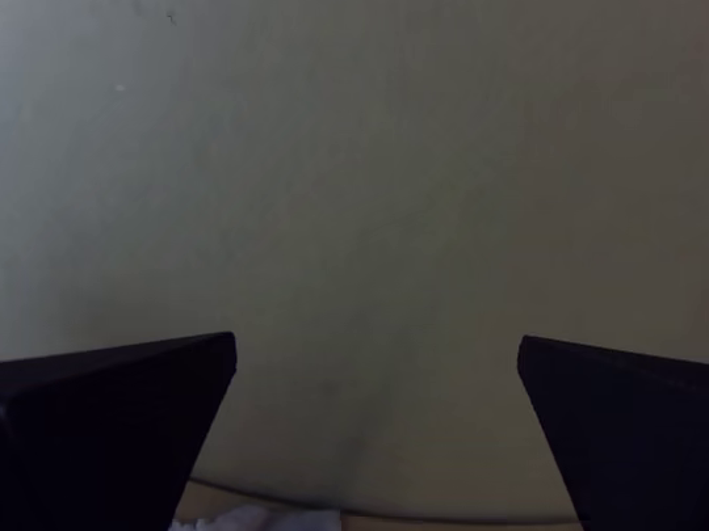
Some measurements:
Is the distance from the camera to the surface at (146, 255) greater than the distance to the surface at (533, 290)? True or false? True
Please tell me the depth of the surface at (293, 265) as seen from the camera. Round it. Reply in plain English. That's 17 inches.
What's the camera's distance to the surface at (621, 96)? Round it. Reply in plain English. Roughly 12 inches.
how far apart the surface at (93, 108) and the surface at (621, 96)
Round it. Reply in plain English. 21 inches
